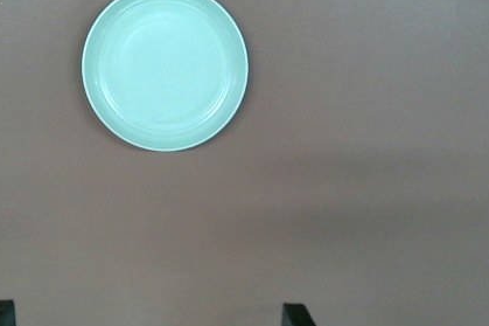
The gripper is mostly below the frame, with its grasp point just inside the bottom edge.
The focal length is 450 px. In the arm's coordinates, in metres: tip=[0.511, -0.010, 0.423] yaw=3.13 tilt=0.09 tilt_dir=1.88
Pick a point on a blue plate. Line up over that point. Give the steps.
Blue plate: at (165, 53)
Where the gripper would land: (161, 132)
Error right in the picture ≈ 0.006 m
Error up in the picture ≈ 0.097 m
Picture right, in the arm's axes = (cos(yaw), sin(yaw)) = (cos(3.13), sin(3.13)) = (-1.000, 0.012)
Picture up, in the arm's axes = (-sin(yaw), cos(yaw)) = (-0.012, -1.000)
Move = error right × picture right + error up × picture up = 0.006 × (-1.000, 0.012) + 0.097 × (-0.012, -1.000) = (-0.007, -0.097) m
New position = tip + move = (0.511, -0.010) + (-0.007, -0.097) = (0.504, -0.107) m
Distance to move = √((-0.007)² + (-0.097)²) = 0.097 m
Lined up before the move (within 0.02 m)? 0.097 ≥ 0.02, so no
